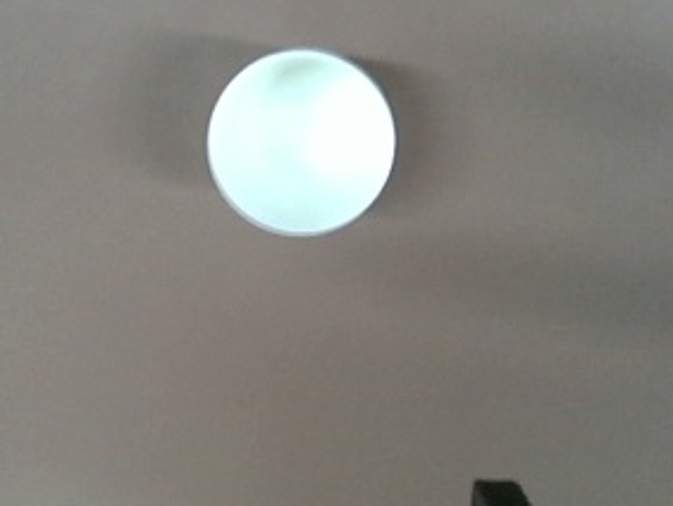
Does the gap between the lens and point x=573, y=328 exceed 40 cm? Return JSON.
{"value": true}
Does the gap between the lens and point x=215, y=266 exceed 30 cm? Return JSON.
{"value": true}
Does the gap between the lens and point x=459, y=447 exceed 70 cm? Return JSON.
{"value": false}
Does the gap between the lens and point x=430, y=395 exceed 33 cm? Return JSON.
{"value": true}
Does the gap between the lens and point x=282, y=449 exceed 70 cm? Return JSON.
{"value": false}
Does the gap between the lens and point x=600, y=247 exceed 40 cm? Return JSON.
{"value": true}
